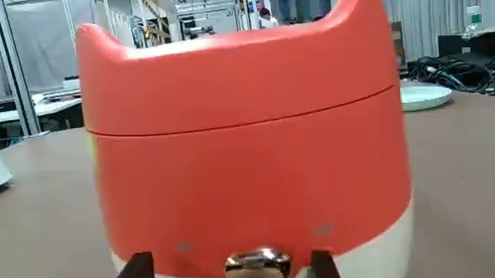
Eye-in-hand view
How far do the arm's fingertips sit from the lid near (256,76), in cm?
7.4
